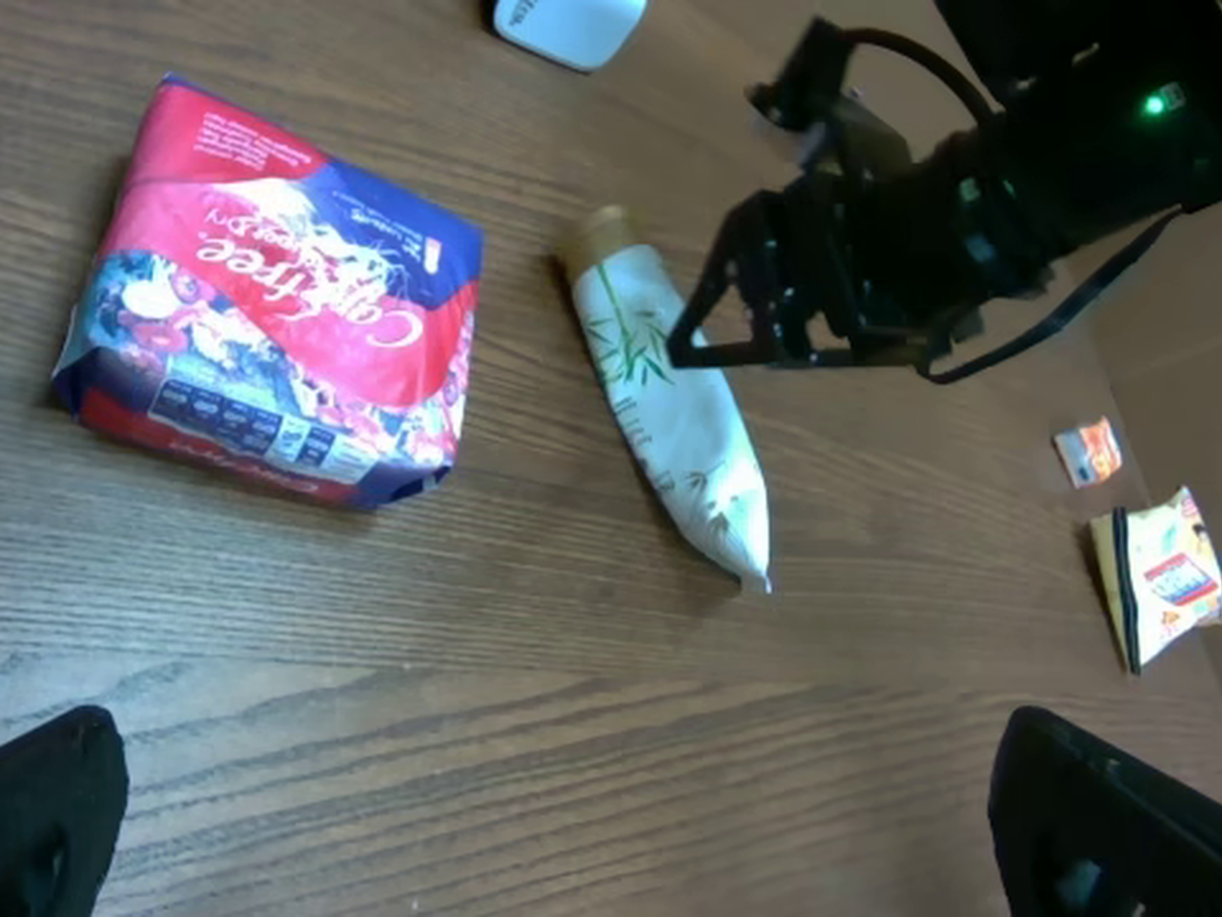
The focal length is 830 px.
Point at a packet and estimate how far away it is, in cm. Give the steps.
Position in the image: (266, 355)
Edges: (105, 242), (466, 374)
Span in the image = sqrt((466 - 105)^2 + (374 - 242)^2) = 384 px
True span ≈ 12.7 cm
Depth = focal length * true span / span in the image = 830 * 12.7 / 384 = 27.5 cm
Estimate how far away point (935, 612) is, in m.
0.55
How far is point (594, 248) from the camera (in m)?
0.43
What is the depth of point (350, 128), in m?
0.41
